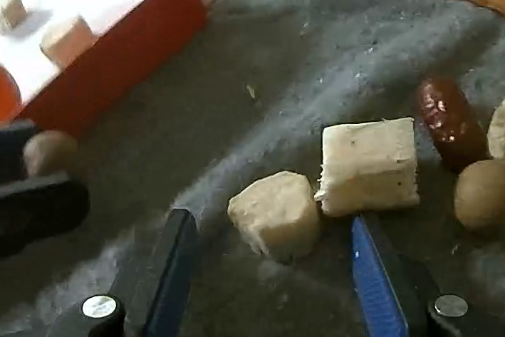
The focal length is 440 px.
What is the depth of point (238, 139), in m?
0.16
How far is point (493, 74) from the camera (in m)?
0.14
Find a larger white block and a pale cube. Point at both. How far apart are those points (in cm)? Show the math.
Larger white block: at (369, 169), depth ≈ 11.4 cm
Pale cube: at (275, 215), depth ≈ 12.2 cm
Offset across the image ≈ 2.9 cm
Depth offset = 12.2 - 11.4 = 0.8 cm
Straight-line distance = √(offset across the image² + depth offset²) = √(2.9² + 0.8²) = 3.0 cm
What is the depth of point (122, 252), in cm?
14.0
